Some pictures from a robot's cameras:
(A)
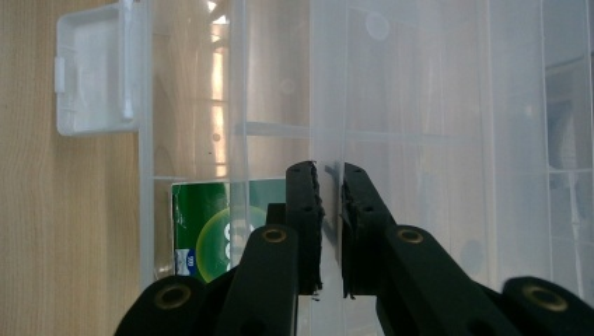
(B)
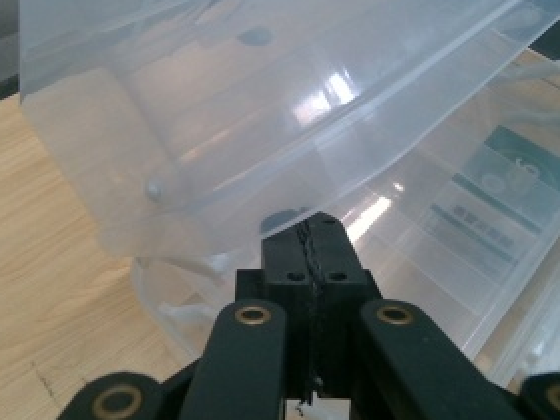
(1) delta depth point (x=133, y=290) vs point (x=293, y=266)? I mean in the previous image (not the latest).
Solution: 16.6 centimeters
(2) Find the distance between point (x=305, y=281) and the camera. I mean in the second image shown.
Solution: 8.3 centimeters
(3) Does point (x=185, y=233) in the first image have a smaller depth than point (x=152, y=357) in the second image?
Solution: Yep
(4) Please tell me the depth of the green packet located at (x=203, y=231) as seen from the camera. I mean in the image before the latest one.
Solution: 17.6 centimeters
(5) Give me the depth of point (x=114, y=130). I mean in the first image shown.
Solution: 15.9 centimeters
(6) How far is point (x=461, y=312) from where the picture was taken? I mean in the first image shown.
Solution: 4.8 centimeters
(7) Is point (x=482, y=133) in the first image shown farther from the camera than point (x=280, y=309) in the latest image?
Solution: Yep
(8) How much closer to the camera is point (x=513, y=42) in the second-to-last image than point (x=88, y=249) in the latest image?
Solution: 10.1 centimeters
